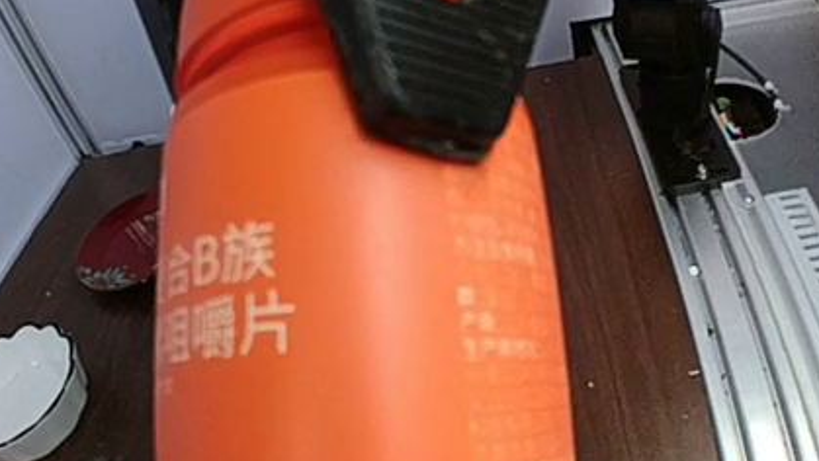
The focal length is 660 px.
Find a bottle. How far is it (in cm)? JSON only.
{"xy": [366, 422], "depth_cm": 5.6}
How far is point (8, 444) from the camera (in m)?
0.441
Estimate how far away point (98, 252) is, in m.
0.671
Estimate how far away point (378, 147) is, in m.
0.066
